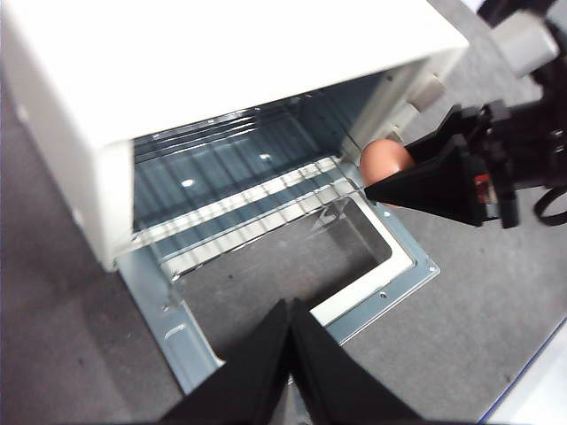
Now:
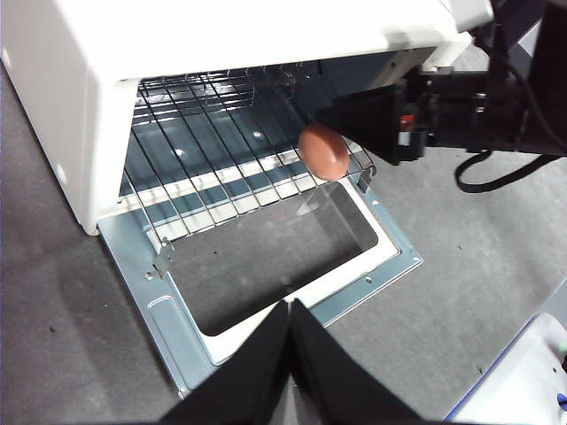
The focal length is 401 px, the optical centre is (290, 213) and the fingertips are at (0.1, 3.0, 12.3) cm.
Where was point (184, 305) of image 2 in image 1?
[200, 332]
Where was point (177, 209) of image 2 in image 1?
[189, 239]
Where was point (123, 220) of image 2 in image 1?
[139, 256]
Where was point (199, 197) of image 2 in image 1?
[210, 226]
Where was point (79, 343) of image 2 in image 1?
[106, 372]
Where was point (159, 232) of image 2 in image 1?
[173, 264]
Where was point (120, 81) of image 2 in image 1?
[111, 143]
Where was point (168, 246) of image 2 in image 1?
[179, 280]
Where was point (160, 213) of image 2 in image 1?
[173, 245]
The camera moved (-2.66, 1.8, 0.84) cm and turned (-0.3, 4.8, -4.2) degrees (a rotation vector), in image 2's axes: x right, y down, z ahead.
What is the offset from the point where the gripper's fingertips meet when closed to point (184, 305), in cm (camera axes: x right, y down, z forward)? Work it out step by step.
In image 1: (200, 332)
Lens distortion: small
With the camera's turn undone = (200, 332) rotated by (0.3, -4.8, 4.2) degrees = (155, 324)
Disparity in x = 155 - 184 = -29 px
Pixels from centre = 155 - 290 = -135 px
Depth = (focal length × move right - pixels from centre × move ahead) / disparity = (401 × (-2.66) - (-135) × 0.84) / (-29) = (-1066.66 - (-113.4)) / (-29) = -953.26 / (-29) = 32.9 cm
Right of the camera = (x - centre x) × depth / focal length = (184 - 290) × 32.9 / 401 = -8.7 cm
Down from the camera = (y - centre y) × depth / focal length = (305 - 213) × 32.9 / 401 = 7.5 cm
From the fingertips = (right, down, depth) - fingertips = (-8.7, 7.5, 32.9) - (0.1, 3.0, 12.3) = (-8.8, 4.5, 20.6) cm
If I closed now, would that point be between the fingertips? no
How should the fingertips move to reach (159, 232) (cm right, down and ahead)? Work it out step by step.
In image 1: (173, 264)
Lens distortion: small
With the camera's turn undone = (173, 264) rotated by (0.3, -4.8, 4.2) degrees = (132, 253)
Disparity in x = 132 - 159 = -27 px
Pixels from centre = 132 - 290 = -158 px
Depth = (focal length × move right - pixels from centre × move ahead) / disparity = (401 × (-2.66) - (-158) × 0.84) / (-27) = (-1066.66 - (-132.72)) / (-27) = -933.94 / (-27) = 34.6 cm
Right of the camera = (x - centre x) × depth / focal length = (159 - 290) × 34.6 / 401 = -11.3 cm
Down from the camera = (y - centre y) × depth / focal length = (232 - 213) × 34.6 / 401 = 1.6 cm
From the fingertips = (right, down, depth) - fingertips = (-11.3, 1.6, 34.6) - (0.1, 3.0, 12.3) = (-11.4, -1.4, 22.3) cm
If I closed now, would that point be between the fingertips? no
